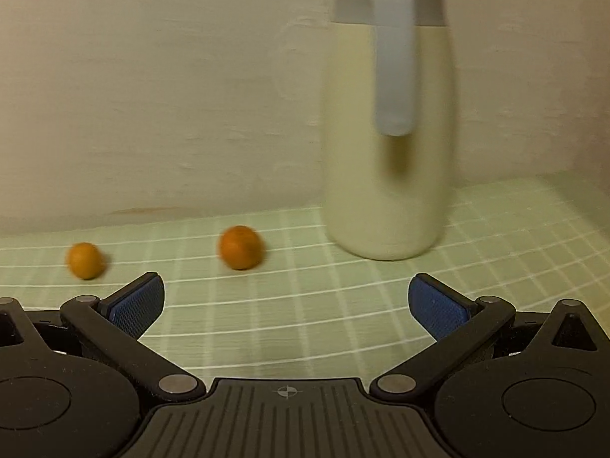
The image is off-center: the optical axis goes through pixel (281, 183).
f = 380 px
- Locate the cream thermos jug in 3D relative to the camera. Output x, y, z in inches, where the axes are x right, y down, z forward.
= [2.6, -2.5, 9.0]
